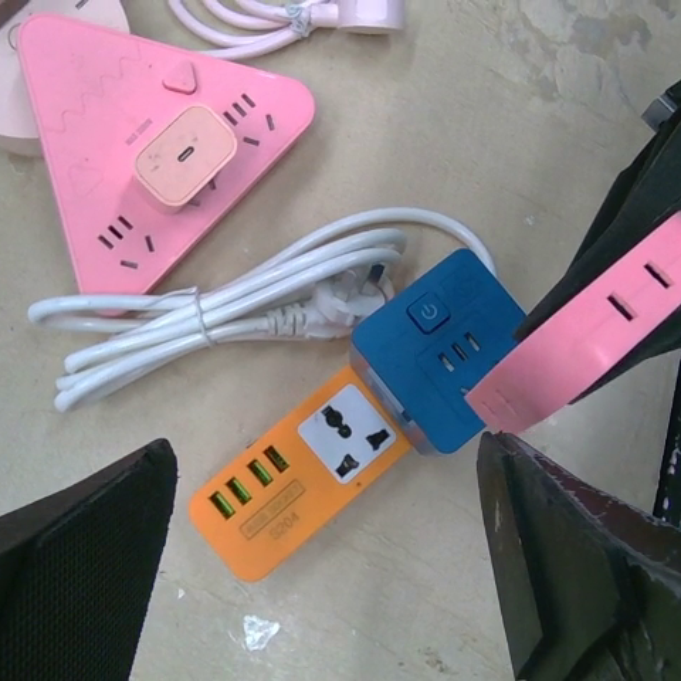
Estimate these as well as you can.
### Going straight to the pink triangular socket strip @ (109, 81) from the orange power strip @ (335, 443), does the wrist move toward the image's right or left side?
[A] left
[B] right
A

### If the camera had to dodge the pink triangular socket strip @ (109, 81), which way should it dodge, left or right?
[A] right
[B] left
A

